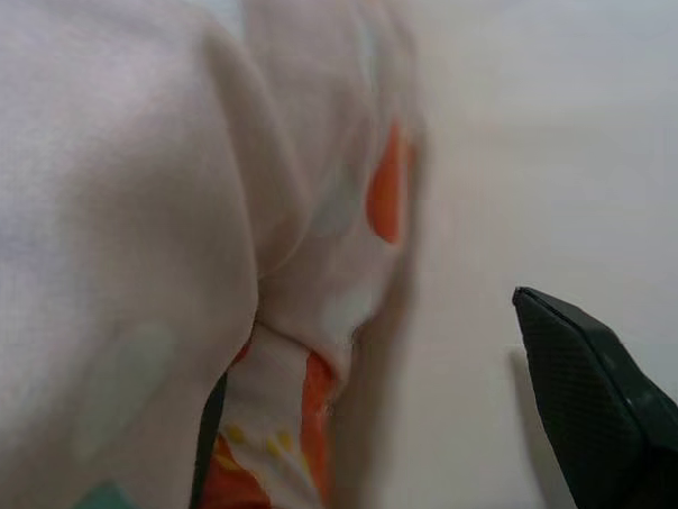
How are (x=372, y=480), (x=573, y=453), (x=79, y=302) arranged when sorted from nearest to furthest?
1. (x=79, y=302)
2. (x=573, y=453)
3. (x=372, y=480)

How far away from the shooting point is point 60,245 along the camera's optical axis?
5.5cm

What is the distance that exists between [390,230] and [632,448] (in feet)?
0.295

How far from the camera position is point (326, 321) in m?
0.122

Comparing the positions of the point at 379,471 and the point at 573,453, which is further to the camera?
the point at 379,471

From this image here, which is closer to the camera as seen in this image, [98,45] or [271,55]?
[98,45]

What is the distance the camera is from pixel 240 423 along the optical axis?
0.332 ft

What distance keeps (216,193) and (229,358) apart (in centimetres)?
2.9

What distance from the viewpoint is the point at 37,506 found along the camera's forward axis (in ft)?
0.183

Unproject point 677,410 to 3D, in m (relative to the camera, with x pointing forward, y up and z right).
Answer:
(0.070, -0.024, 0.051)

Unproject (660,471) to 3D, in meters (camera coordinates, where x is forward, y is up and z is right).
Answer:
(0.067, -0.031, 0.046)

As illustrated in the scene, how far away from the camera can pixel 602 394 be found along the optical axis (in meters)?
0.075

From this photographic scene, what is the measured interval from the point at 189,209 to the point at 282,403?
0.194ft

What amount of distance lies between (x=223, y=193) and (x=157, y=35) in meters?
0.024

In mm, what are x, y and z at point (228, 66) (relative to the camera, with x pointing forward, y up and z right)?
(70, 29, -17)

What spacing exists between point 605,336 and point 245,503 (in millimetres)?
79

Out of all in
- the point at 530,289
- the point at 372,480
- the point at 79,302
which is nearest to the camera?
the point at 79,302

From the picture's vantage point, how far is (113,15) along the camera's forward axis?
0.065 metres

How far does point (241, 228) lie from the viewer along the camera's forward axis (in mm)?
71

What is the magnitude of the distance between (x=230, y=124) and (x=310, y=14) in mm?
43

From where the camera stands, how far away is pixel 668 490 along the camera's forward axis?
6.8 centimetres

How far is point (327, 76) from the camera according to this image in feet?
0.331

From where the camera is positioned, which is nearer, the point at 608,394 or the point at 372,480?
the point at 608,394
